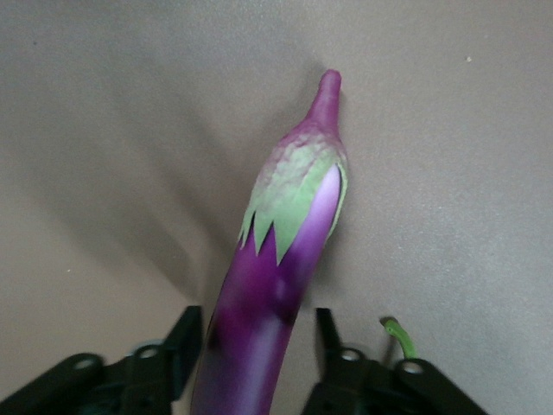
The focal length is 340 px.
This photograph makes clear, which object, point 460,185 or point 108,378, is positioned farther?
point 460,185

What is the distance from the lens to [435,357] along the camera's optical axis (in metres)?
0.168

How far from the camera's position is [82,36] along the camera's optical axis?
152mm

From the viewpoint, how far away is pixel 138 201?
16.6 centimetres

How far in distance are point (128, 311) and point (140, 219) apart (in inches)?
2.11

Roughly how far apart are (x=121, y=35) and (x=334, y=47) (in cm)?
9.6

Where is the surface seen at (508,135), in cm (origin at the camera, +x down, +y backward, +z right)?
(-3.2, -14.1, 9.8)

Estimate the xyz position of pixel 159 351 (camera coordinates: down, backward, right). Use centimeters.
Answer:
(4.9, -11.7, -4.2)

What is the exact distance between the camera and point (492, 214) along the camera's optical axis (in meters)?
0.149

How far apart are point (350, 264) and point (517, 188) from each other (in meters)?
0.080

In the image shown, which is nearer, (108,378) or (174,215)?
(108,378)

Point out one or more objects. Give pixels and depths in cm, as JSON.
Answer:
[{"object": "eggplant", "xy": [289, 234], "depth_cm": 11.8}]

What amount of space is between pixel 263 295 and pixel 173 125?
9.1 cm

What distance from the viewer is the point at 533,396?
0.165 m

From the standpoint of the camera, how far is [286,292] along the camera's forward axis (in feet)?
0.391

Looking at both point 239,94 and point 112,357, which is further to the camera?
point 112,357

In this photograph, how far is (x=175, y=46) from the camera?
148 mm

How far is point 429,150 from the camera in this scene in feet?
0.480
